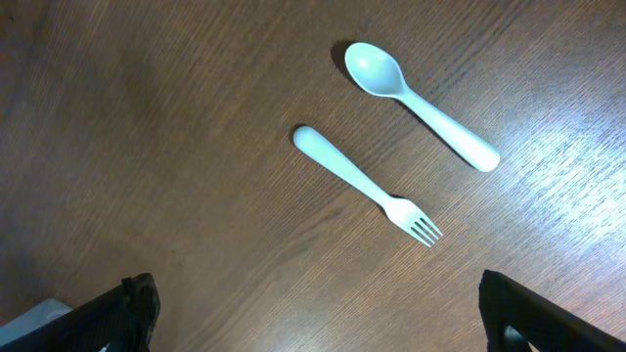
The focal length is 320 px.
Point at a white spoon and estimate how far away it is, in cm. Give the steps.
Pixel: (373, 66)
Endpoints: (346, 51), (499, 157)
Apparent size = √((499 − 346)² + (157 − 51)²) = 186 px
Real size ≈ 15.7 cm
Distance from the camera = focal length × real size / apparent size = 320 × 15.7 / 186 = 27.0 cm
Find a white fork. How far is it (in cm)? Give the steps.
Pixel: (403, 211)
Endpoints: (295, 132), (438, 239)
Apparent size = √((438 − 295)² + (239 − 132)²) = 179 px
Real size ≈ 16.7 cm
Distance from the camera = focal length × real size / apparent size = 320 × 16.7 / 179 = 29.9 cm
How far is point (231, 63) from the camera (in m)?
0.276
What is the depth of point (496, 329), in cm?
8.6
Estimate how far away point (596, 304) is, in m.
0.302
